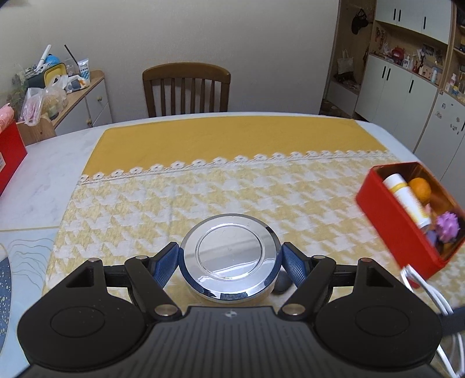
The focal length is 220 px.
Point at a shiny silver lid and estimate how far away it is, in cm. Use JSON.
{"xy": [229, 256], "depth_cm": 14.2}
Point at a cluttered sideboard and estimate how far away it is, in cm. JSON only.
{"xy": [72, 95], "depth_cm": 62.0}
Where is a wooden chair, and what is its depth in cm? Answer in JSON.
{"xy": [186, 71], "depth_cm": 89.5}
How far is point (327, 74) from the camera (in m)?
1.122
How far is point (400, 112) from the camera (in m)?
1.583
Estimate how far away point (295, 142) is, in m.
0.419
